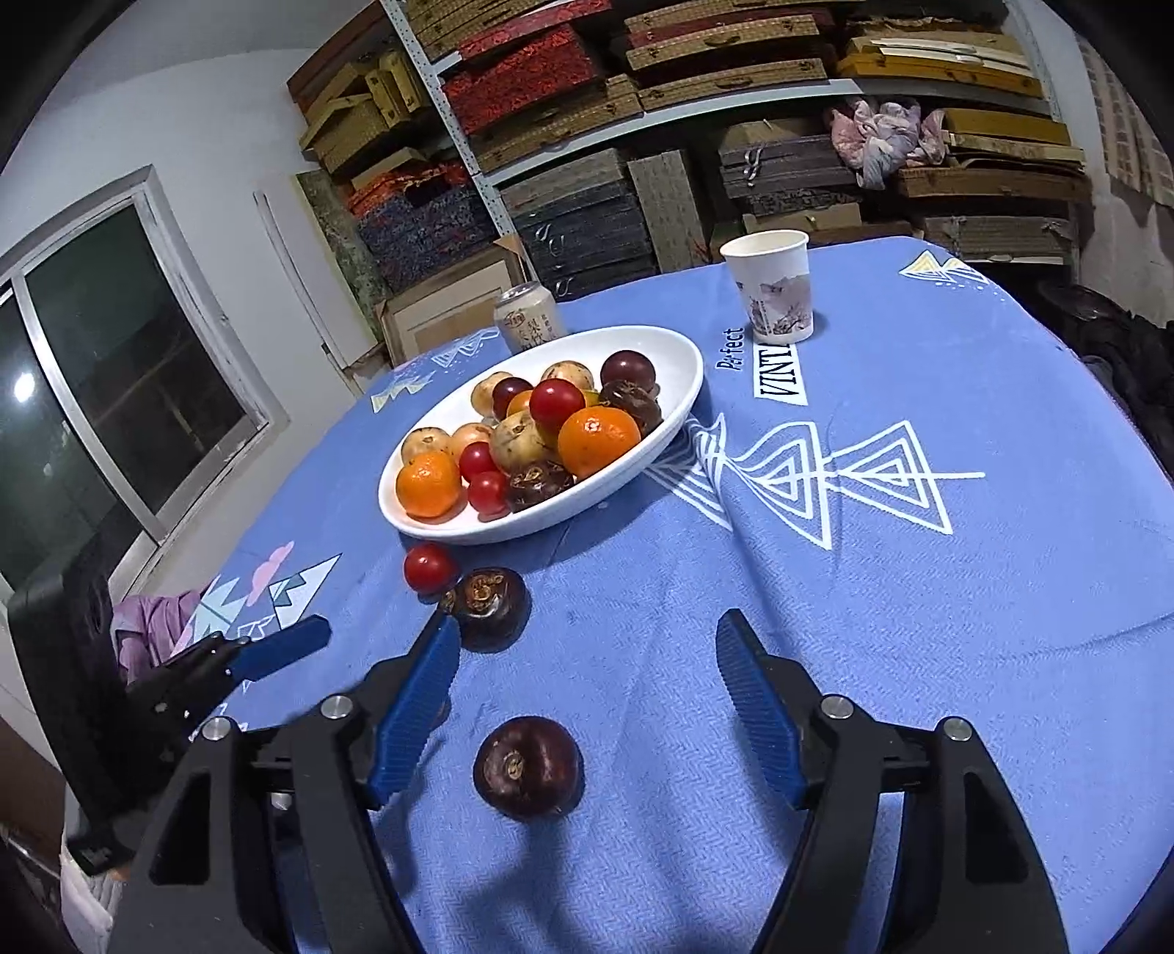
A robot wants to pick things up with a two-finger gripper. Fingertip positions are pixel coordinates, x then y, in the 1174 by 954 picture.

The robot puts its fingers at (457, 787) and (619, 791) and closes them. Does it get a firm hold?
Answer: Yes

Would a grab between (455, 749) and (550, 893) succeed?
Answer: No

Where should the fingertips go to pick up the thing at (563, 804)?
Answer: [[495, 837], [572, 702]]

